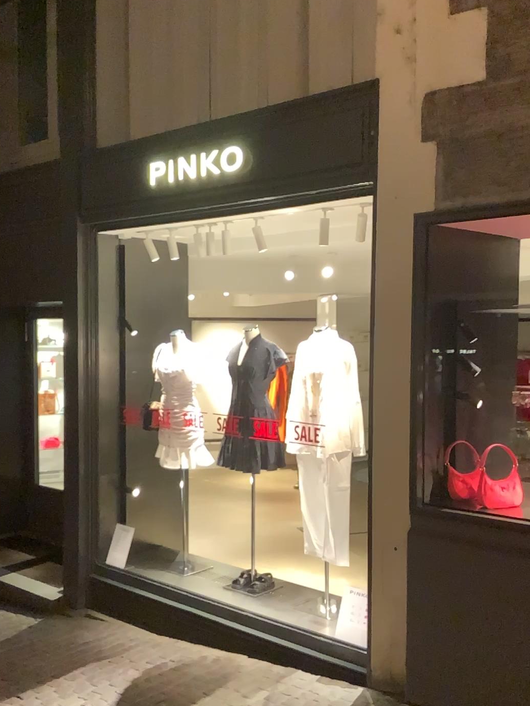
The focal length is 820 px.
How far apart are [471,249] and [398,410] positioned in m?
1.01

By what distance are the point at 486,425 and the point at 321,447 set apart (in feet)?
2.86

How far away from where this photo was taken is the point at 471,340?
4323 mm

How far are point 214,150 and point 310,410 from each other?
64.6 inches

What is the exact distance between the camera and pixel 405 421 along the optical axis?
3983mm

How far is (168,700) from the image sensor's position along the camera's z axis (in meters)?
4.12

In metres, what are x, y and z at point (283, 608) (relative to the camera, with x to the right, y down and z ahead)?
(0.11, 1.56, 4.95)

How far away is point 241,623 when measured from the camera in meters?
4.91

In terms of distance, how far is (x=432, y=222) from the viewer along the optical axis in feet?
12.9

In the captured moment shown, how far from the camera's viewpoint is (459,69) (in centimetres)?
379

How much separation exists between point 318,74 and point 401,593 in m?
2.73

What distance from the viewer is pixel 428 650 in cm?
390

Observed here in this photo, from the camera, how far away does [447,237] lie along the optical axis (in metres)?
4.24

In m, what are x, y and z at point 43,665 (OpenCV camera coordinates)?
(-1.30, 1.83, 4.71)

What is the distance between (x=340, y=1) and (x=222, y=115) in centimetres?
96

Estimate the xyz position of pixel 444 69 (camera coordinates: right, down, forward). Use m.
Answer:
(0.83, -1.32, 3.84)

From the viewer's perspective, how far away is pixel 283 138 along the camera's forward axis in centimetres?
454
